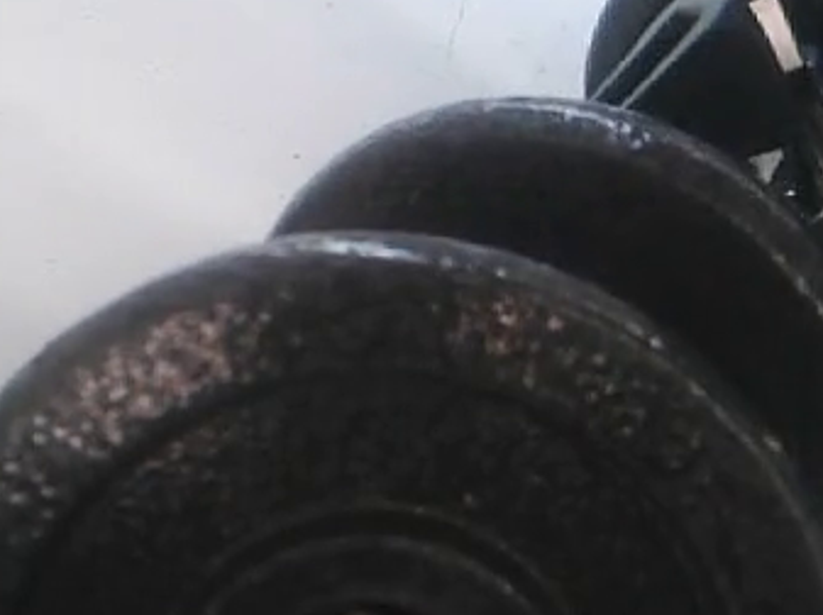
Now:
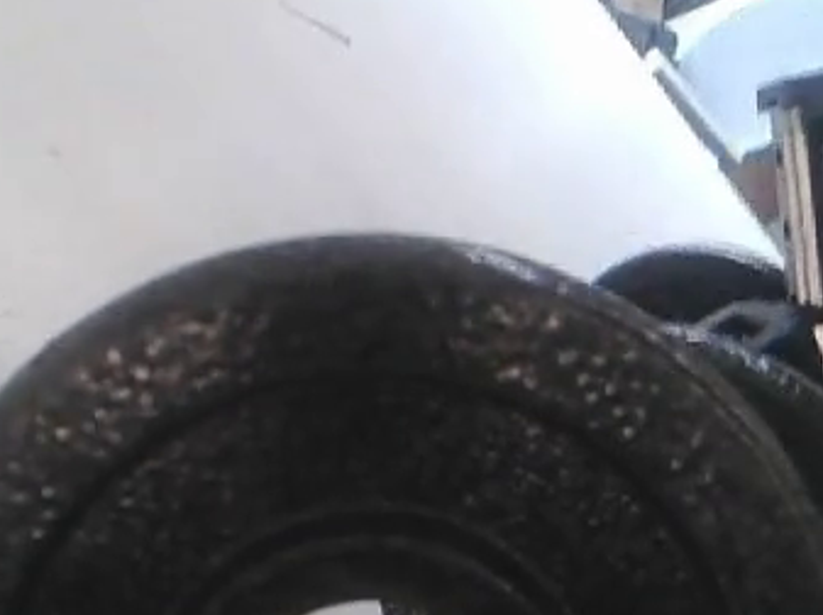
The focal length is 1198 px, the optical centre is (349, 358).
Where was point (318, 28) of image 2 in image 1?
out of view
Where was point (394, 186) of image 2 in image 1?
out of view
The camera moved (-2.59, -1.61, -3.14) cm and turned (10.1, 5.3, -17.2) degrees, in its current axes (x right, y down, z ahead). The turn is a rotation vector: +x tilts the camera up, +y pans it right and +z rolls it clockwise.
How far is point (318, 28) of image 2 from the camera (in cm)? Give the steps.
In image 1: out of view, so can't triangulate
Estimated depth ≈ 41.6 cm
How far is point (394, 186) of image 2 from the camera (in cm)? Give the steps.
In image 1: out of view, so can't triangulate
Estimated depth ≈ 40.0 cm
